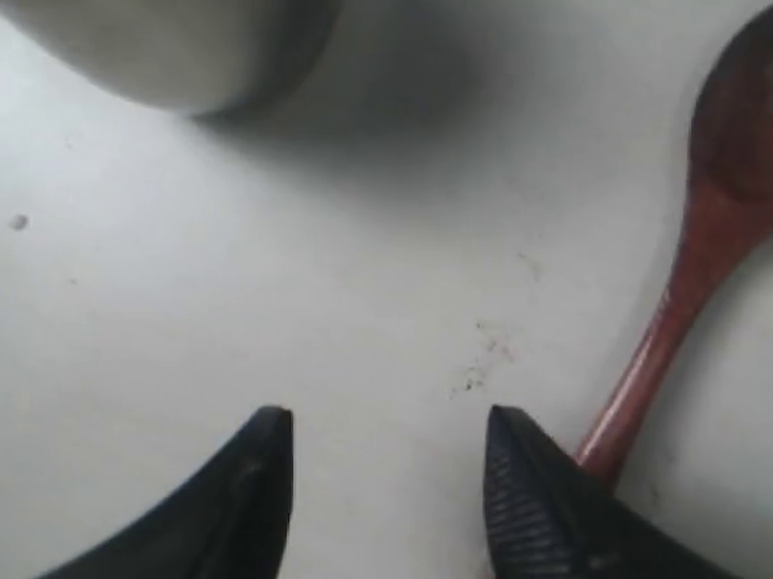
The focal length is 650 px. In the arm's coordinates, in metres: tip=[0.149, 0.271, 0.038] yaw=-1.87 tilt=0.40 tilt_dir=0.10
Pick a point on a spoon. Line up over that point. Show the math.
Spoon: at (755, 140)
Going straight down, the gripper lands at: (420, 407)
Offset right in the picture ~ 0.076 m
Offset up in the picture ~ 0.065 m
Picture right, in the arm's axes = (cos(yaw), sin(yaw)) = (cos(-1.87), sin(-1.87)) = (-0.295, -0.956)
Picture up, in the arm's axes = (-sin(yaw), cos(yaw)) = (0.956, -0.295)
Move = offset right * picture right + offset up * picture up = 0.076 * (-0.295, -0.956) + 0.065 * (0.956, -0.295) = (0.040, -0.092) m
New position = tip + move = (0.149, 0.271) + (0.040, -0.092) = (0.189, 0.179) m
Distance to move = sqrt(0.040**2 + (-0.092)**2) = 0.100 m
Lined up before the move (within 0.02 m)? 0.100 >= 0.02, so no
